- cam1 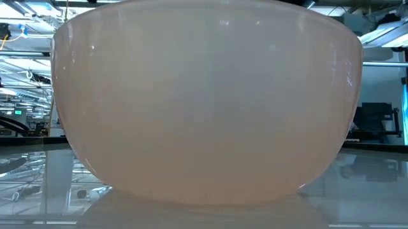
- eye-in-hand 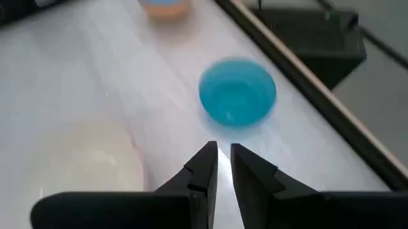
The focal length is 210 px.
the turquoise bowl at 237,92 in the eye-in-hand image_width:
5 in.
